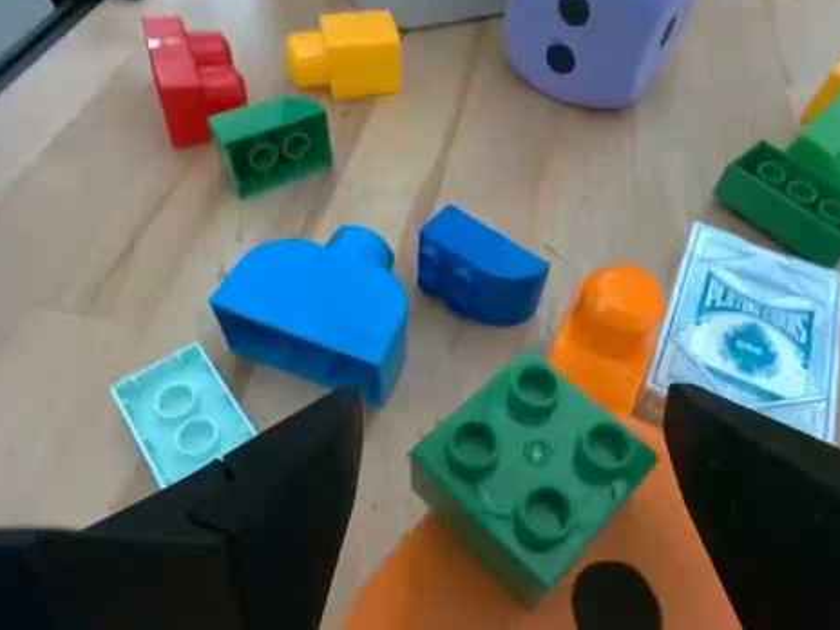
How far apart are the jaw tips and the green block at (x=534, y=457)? 1.1 cm
